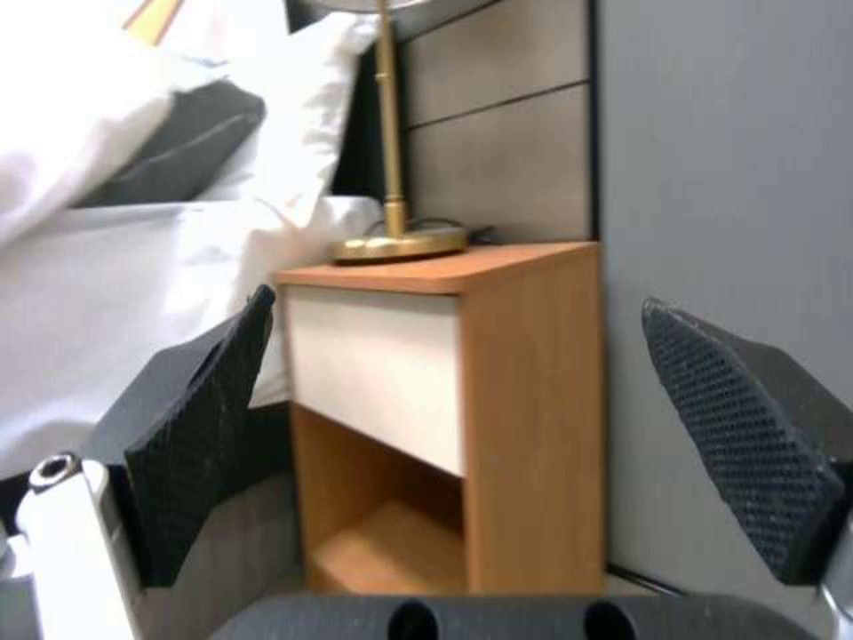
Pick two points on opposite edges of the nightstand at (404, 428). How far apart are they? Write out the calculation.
Physical size ~ 50.0 cm
Endpoints: (291, 435), (604, 417)
Size in pixels = sqrt((604 - 291)**2 + (435 - 417)**2) = 314 px
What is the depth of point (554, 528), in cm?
59.3
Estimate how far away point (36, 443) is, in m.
0.44
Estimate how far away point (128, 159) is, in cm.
56.4
